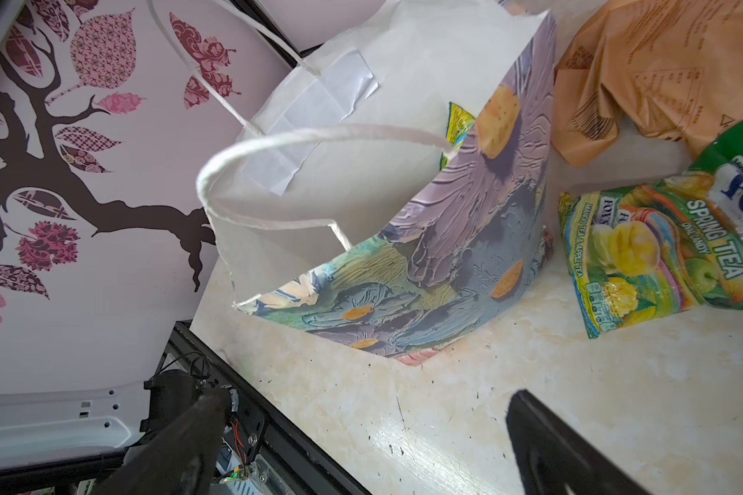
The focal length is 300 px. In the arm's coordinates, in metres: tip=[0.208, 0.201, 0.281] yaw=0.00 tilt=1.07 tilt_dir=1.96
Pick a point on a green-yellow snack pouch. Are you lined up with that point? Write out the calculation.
Green-yellow snack pouch: pixel (686, 241)
Spot straight below the gripper: (517, 404)
Offset right in the image: about 0.153 m
Offset up in the image: about 0.104 m
Image right, in the arm's axes = (cos(yaw), sin(yaw)) = (cos(0.00), sin(0.00)) = (1.000, 0.000)
Image up, in the arm's axes = (-sin(yaw), cos(yaw)) = (0.000, 1.000)
Move = offset right * image right + offset up * image up = 0.153 * (1.000, 0.000) + 0.104 * (0.000, 1.000) = (0.153, 0.104) m
Goal = tip + move = (0.208, 0.201) + (0.153, 0.104) = (0.361, 0.305) m
Distance to move = sqrt(0.153^2 + 0.104^2) = 0.185 m
Lined up (within 0.02 m)? 0.185 >= 0.02, so no
